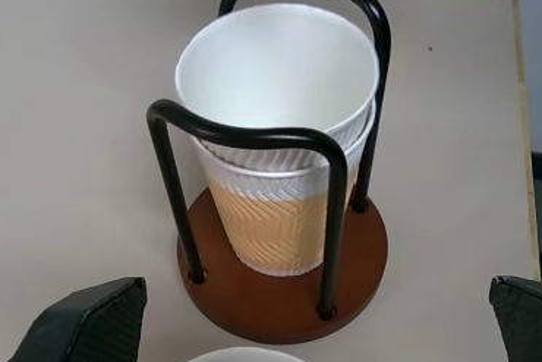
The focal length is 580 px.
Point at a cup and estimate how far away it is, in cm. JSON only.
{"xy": [271, 66], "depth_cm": 23.4}
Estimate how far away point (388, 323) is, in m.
0.273
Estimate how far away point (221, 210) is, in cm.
24.4
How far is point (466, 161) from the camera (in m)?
0.319
